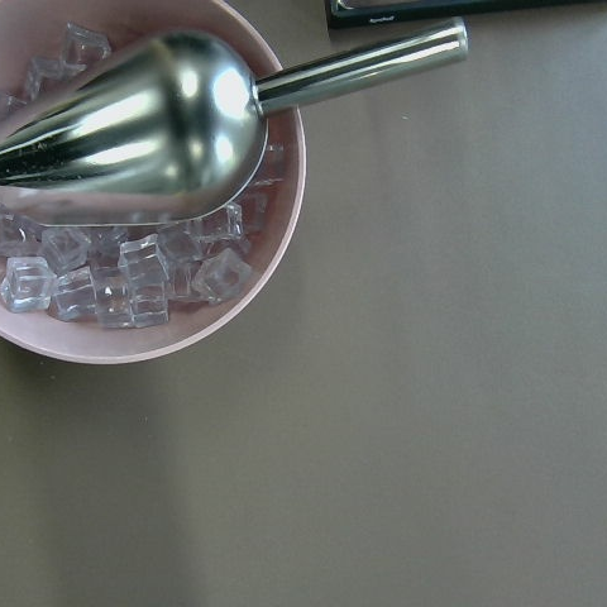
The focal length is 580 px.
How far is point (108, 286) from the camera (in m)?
0.332
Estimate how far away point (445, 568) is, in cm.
37.8
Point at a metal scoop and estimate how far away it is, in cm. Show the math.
Location: (154, 138)
Edge pixels: (181, 32), (258, 161)
Apparent span = √((258 - 181)² + (161 - 32)²) = 150 px
Physical span ≈ 7.0 cm
Depth = focal length × physical span / apparent span = 580 × 7.0 / 150 = 27.1 cm
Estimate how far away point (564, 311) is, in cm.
38.0
